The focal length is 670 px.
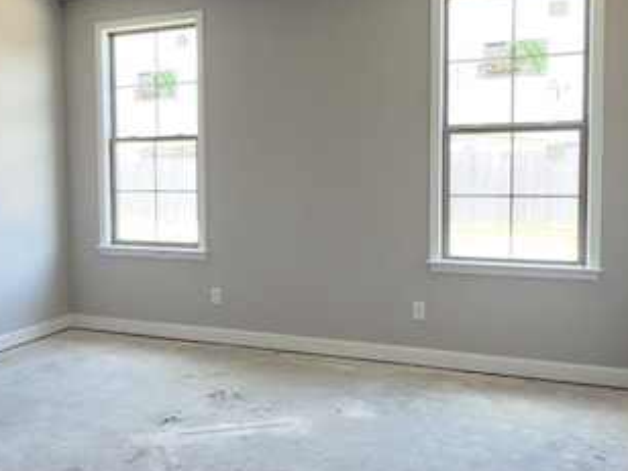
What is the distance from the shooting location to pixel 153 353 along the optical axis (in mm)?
4684

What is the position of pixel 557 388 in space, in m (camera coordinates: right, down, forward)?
(1.39, 0.88, 4.16)

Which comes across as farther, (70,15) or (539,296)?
(70,15)

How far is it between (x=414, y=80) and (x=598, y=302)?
172 cm

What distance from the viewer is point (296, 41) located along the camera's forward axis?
4594 mm

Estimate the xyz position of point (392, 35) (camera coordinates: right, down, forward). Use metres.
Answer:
(0.49, -1.30, 4.38)

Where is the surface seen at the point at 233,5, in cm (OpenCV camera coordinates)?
(-59, -166, 472)

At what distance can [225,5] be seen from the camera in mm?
4740

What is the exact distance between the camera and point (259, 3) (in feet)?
15.3

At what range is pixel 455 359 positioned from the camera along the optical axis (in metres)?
4.48

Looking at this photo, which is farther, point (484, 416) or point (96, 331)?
point (96, 331)

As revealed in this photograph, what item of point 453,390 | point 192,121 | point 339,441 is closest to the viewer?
point 339,441

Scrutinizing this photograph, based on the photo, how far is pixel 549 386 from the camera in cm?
419

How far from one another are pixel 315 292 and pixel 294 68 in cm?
157

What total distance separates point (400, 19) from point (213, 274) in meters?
2.23

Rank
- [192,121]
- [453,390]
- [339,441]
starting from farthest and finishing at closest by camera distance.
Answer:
[192,121], [453,390], [339,441]

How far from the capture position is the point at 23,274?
16.0 ft

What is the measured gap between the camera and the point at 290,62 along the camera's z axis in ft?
15.2

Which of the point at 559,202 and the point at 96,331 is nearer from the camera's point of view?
the point at 559,202

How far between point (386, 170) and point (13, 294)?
2.87 metres

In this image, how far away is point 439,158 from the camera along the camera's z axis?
14.5ft

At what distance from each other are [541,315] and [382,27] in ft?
6.74

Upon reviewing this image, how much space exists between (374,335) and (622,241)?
1.60m
